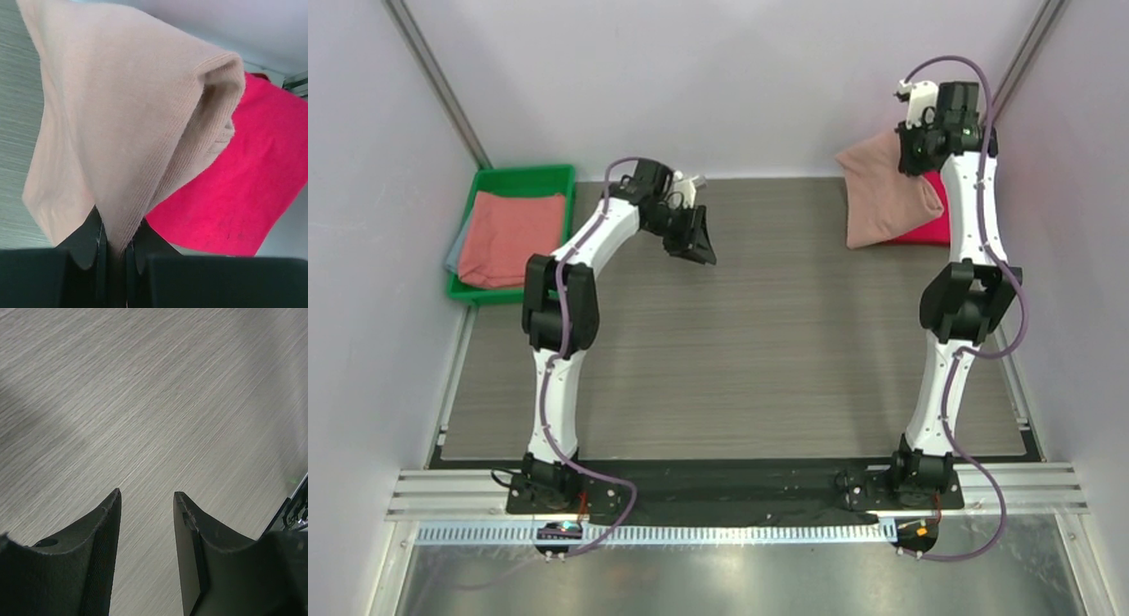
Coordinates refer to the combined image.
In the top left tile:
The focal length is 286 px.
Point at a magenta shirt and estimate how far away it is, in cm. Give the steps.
Pixel: (254, 181)
Endpoints: (192, 249), (297, 97)
Size in pixels = √((297 - 192)² + (249 - 97)²) = 185 px
Real size ≈ 20.4 cm
Depth = focal length × real size / size in pixels = 286 × 20.4 / 185 = 31.5 cm
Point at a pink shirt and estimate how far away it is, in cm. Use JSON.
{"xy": [130, 130], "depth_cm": 10.4}
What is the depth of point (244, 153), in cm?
30.4
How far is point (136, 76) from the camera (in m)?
0.107
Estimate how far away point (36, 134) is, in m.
0.344
